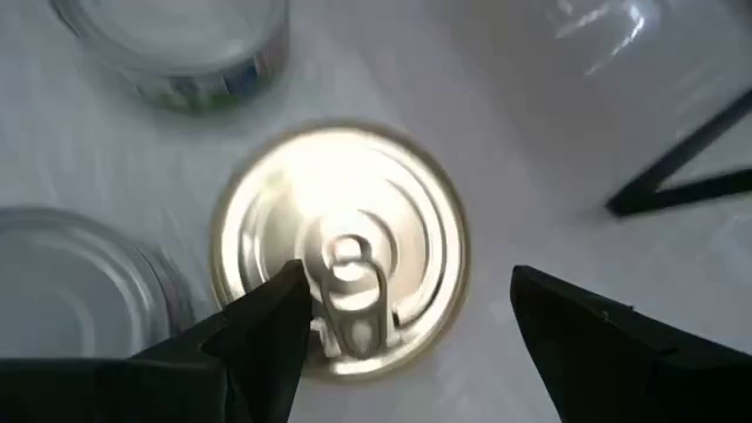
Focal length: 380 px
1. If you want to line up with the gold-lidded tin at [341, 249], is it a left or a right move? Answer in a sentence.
The gold-lidded tin at [341, 249] lies to the gripper's left.
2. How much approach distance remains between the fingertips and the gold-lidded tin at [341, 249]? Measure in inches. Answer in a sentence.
Counting only the direction the gripper points, the gold-lidded tin at [341, 249] is ahead of the jaw tips by 0.6 inches.
